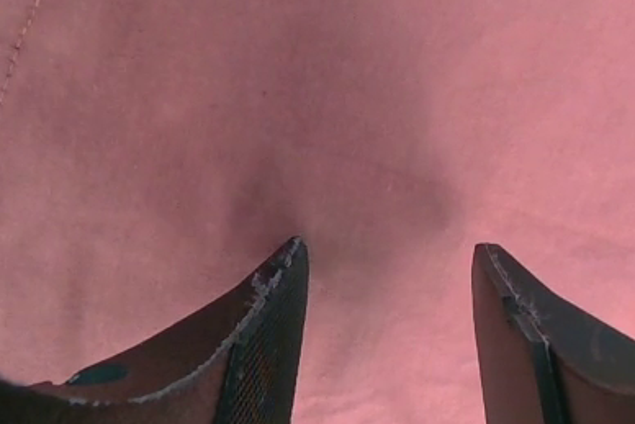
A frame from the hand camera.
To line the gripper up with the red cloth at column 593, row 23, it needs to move 5.0 cm to the right.
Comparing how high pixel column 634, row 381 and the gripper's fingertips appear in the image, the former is lower.
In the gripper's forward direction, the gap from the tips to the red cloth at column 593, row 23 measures 5.0 cm.
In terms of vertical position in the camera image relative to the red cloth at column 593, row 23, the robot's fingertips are further down.
